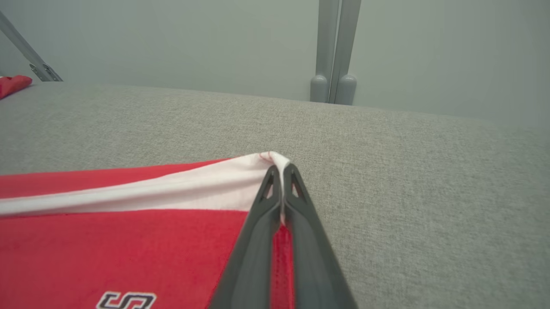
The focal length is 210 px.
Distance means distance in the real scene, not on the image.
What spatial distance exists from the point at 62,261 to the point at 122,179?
5.8 centimetres

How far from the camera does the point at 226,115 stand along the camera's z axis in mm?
227

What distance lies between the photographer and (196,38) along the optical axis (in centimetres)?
49.9

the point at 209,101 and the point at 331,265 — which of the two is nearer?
the point at 331,265

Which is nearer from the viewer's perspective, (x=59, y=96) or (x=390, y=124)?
(x=390, y=124)

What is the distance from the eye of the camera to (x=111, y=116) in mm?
238

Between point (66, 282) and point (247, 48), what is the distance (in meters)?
0.493

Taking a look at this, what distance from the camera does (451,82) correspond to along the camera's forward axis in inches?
16.84

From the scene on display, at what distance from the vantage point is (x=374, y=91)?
0.492 metres

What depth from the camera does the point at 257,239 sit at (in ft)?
0.214

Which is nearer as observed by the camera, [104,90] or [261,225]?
[261,225]

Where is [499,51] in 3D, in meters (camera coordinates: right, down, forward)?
(0.407, -0.185, 0.362)

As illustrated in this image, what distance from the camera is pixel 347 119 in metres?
0.214

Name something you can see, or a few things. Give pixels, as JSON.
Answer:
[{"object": "garment", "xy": [129, 240]}]

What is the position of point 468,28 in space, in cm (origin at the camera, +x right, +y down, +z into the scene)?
(33.7, -21.8, 35.3)

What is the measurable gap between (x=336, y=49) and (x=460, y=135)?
1.077 ft

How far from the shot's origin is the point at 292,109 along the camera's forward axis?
0.231 m

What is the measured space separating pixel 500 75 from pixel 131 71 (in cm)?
91.0
